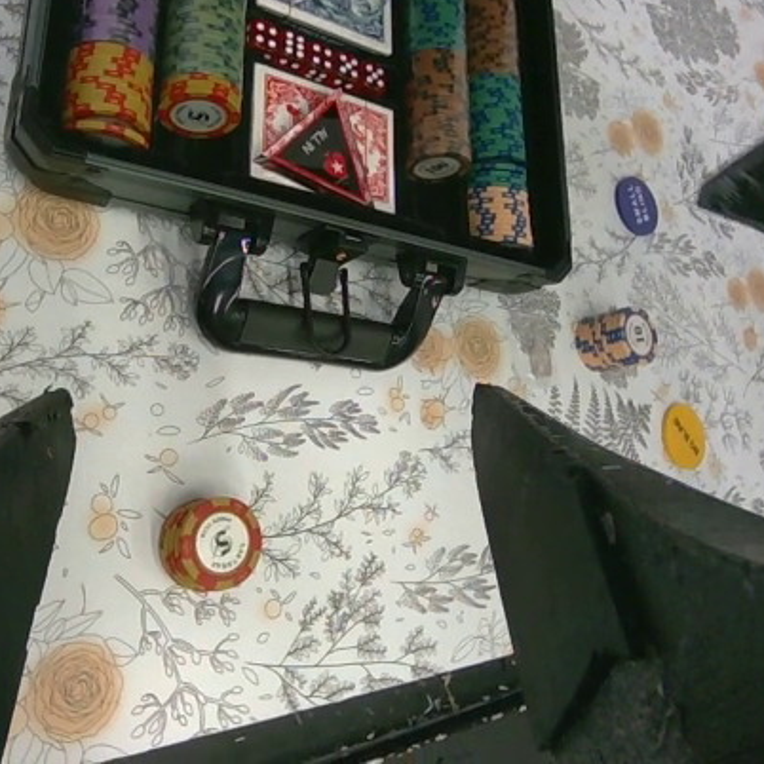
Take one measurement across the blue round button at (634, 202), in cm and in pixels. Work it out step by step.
True span ≈ 4.6 cm
Edge pixels: (629, 178), (643, 235)
Span in pixels = √((643 − 629)² + (235 − 178)²) = 59 px
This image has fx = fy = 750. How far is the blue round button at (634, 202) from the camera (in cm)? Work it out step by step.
Depth = focal length × true span / span in pixels = 750 × 4.6 / 59 = 58.5 cm
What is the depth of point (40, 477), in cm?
12.9
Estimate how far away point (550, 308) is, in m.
0.502
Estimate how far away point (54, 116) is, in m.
0.307
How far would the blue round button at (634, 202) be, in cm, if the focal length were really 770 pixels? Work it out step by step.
Depth = focal length × true span / span in pixels = 770 × 4.6 / 59 = 60.0 cm
